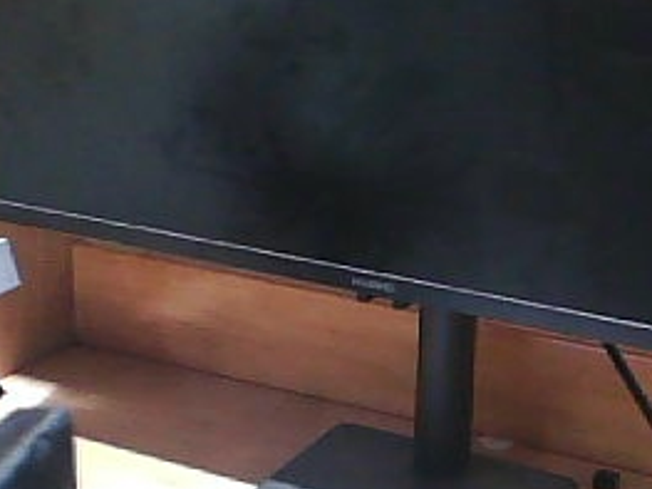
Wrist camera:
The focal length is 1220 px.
Distance from the spot at <321, 338> to the spot at <211, 373>? Measure in cm. Tell me briefly. Close to 10.3 cm.
distance from the spot at <457, 234> to the spot at <643, 343>? Measure in cm. Tell me briefly. roughly 11.5 cm
So is the spot at <643, 343> further from the camera than 100 cm, would you say? no
farther from camera: the spot at <204, 246> than the spot at <211, 373>? no
Guess how far the spot at <321, 338> is from the lens. Measure in cm. Tell me briefly. 88.5 cm from the camera.
